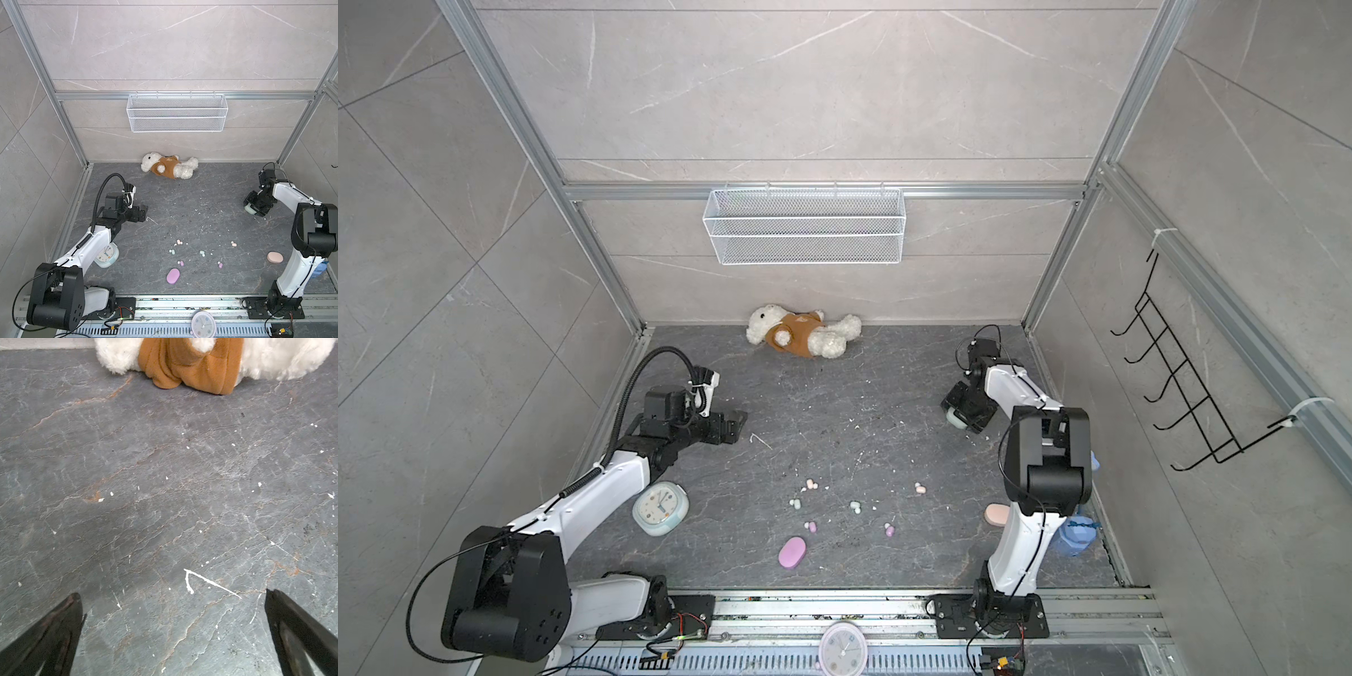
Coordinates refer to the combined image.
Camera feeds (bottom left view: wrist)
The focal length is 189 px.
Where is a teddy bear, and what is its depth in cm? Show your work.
Location: (199, 364)
Endpoints: (104, 366), (318, 366)
Span in the image = 318 - 104 = 214 px
Real span ~ 28.1 cm
Depth = focal length * real span / span in the image = 189 * 28.1 / 214 = 24.8 cm
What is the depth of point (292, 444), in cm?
30.9
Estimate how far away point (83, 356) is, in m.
0.318
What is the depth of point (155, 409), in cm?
29.6
